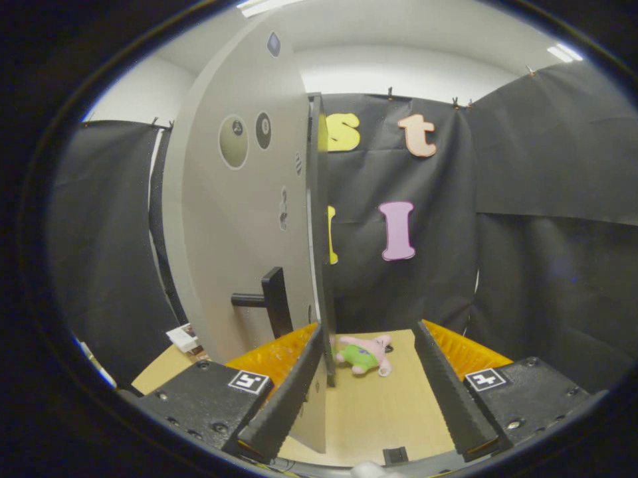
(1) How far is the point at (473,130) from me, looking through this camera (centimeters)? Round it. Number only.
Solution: 87
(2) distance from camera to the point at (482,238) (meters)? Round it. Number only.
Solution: 0.95
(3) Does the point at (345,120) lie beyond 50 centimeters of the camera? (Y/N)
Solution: Y
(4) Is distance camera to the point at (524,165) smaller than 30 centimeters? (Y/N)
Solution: N
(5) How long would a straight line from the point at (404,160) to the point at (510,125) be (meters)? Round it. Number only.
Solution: 0.63
